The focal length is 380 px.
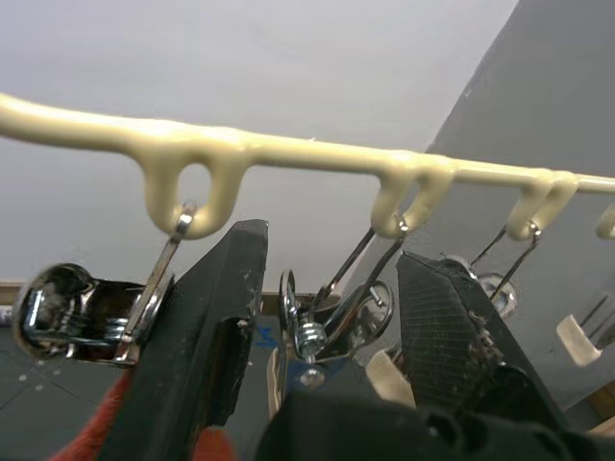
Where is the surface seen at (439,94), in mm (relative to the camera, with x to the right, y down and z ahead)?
(210, -221, 605)

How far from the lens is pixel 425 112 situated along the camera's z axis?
62.1 centimetres

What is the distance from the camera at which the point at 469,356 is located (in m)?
0.07

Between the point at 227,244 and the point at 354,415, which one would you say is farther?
the point at 227,244

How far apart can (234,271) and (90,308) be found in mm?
26

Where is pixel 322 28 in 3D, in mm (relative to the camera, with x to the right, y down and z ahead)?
(17, -263, 485)

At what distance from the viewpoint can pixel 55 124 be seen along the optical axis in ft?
0.21

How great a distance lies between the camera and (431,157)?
0.10 metres

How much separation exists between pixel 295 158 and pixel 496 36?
614 mm

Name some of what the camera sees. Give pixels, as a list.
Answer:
- metal clip (323, 331)

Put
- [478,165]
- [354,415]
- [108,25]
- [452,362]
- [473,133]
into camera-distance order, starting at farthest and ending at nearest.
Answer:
1. [473,133]
2. [108,25]
3. [478,165]
4. [452,362]
5. [354,415]

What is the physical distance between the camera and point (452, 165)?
0.10m

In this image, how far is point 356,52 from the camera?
20.41 inches

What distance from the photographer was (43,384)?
0.60 meters

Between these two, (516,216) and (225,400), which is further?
(516,216)

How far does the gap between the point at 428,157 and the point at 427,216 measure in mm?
17

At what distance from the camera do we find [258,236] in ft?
0.28
